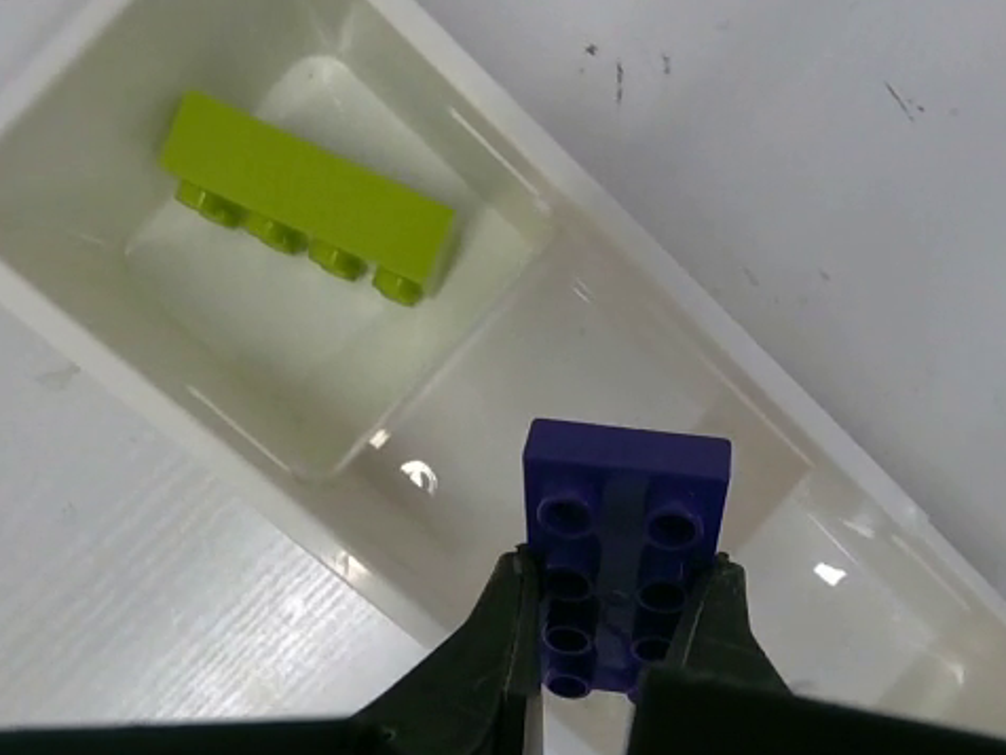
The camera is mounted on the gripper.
Prompt: At what distance from the camera does the purple-blue lego at (624,502) appear?
Response: Relative to the camera, the purple-blue lego at (624,502) sits at a depth of 0.129 m.

Prompt: Can you estimate how long the yellow-green lego at (248,174) is?
Response: Measured end to end, the yellow-green lego at (248,174) is approximately 0.065 m.

Prompt: Depth to the yellow-green lego at (248,174), please.
Response: In this image, the depth of the yellow-green lego at (248,174) is roughly 0.185 m.

